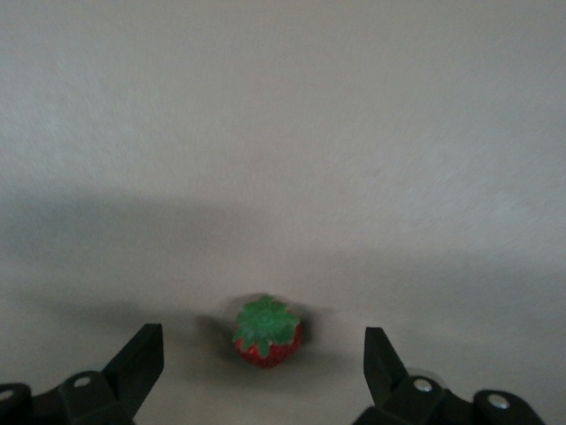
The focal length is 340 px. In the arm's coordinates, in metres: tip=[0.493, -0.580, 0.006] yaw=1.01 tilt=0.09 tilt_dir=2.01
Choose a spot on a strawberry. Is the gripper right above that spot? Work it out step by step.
Strawberry: at (266, 338)
Going straight down, the gripper lands at: (264, 346)
Gap right in the image ≈ 0.001 m
Gap up in the image ≈ 0.006 m
Image right, in the arm's axes = (cos(yaw), sin(yaw)) = (cos(1.01), sin(1.01)) = (0.532, 0.847)
Image up, in the arm's axes = (-sin(yaw), cos(yaw)) = (-0.847, 0.532)
Move = gap right · image right + gap up · image up = 0.001 · (0.532, 0.847) + 0.006 · (-0.847, 0.532) = (-0.005, 0.004) m
Target = tip + move = (0.493, -0.580) + (-0.005, 0.004) = (0.488, -0.576) m
Length of the move = √((-0.005)² + 0.004²) = 0.006 m
Lined up (within 0.02 m)? 0.006 < 0.02, so yes
